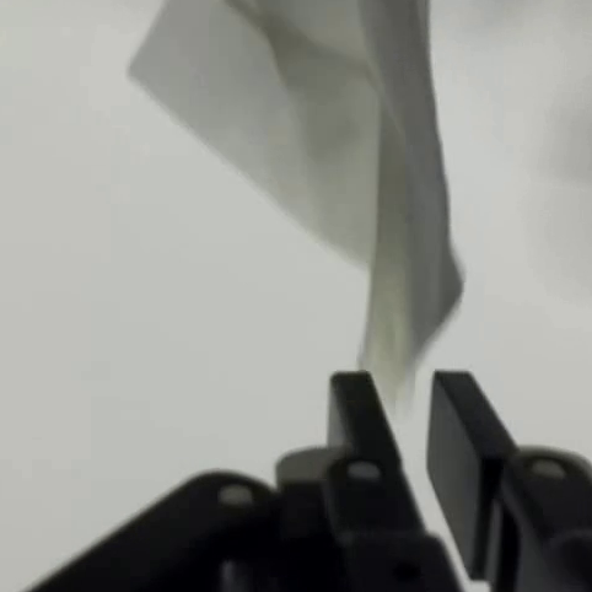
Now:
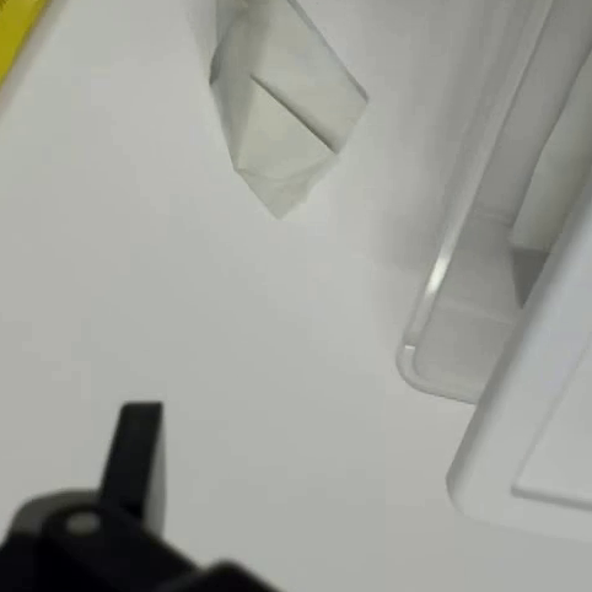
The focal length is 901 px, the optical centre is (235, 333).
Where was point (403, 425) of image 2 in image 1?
[563, 375]
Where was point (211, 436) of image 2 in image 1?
[309, 413]
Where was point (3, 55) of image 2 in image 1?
out of view
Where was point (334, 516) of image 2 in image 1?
hidden
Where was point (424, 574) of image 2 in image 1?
hidden
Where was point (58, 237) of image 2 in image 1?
[81, 195]
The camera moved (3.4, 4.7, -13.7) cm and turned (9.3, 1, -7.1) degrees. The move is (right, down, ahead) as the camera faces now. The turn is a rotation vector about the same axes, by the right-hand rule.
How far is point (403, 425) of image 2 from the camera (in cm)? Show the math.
In image 1: (563, 375)
Lens distortion: small
With the camera's turn undone = (563, 375) rotated by (-9.3, -1, 7.1) degrees = (536, 563)
Shift in y = 563 - 425 = 138 px
Pixels from centre = 563 - 333 = 230 px
Depth = (focal length * move down - pixels from centre * move ahead) / shift = (901 * 4.7 - 230 * (-13.7)) / 138 = (4234.7 - (-3151)) / 138 = 7385.7 / 138 = 53.5 cm
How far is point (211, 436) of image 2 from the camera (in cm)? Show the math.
In image 1: (309, 413)
Lens distortion: small
With the camera's turn undone = (309, 413) rotated by (-9.3, -1, 7.1) degrees = (275, 571)
Shift in y = 571 - 436 = 135 px
Pixels from centre = 571 - 333 = 238 px
Depth = (focal length * move down - pixels from centre * move ahead) / shift = (901 * 4.7 - 238 * (-13.7)) / 135 = (4234.7 - (-3260.6)) / 135 = 7495.3 / 135 = 55.5 cm
